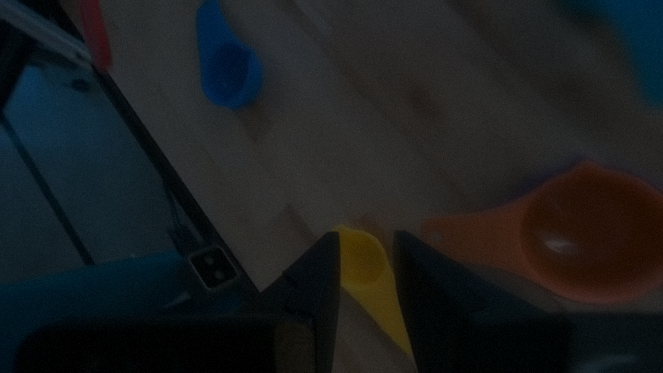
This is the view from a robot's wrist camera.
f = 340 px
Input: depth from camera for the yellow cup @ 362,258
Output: Around 0.303 m.
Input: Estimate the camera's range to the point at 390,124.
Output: It's 0.296 m away.
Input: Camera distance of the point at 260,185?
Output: 0.353 m from the camera.
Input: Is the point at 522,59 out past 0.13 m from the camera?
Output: Yes.
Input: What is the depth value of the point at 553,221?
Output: It's about 0.246 m away.
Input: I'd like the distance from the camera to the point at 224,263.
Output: Close to 0.355 m.
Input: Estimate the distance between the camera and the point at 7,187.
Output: The point at 7,187 sits about 1.839 m away.
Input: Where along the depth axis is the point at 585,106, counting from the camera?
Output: It's roughly 0.241 m from the lens.
